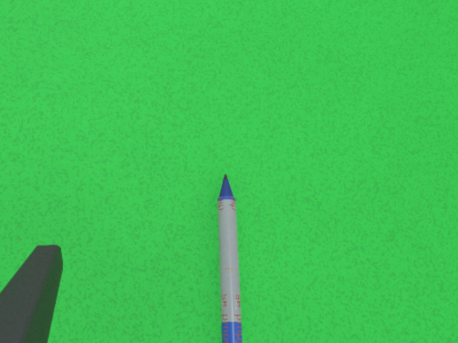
The TCP, moving up or down in the tool frame to center on the pen near x=229, y=276, needs to go seventy-seven millimetres down.
The distance from the fingertips to the spot at x=93, y=86 is one hundred forty-eight millimetres.
The approach depth from the fingertips to the pen near x=229, y=276 is about seventy-one millimetres.
The distance separating the spot at x=228, y=50 from the fingertips is one hundred sixty-five millimetres.
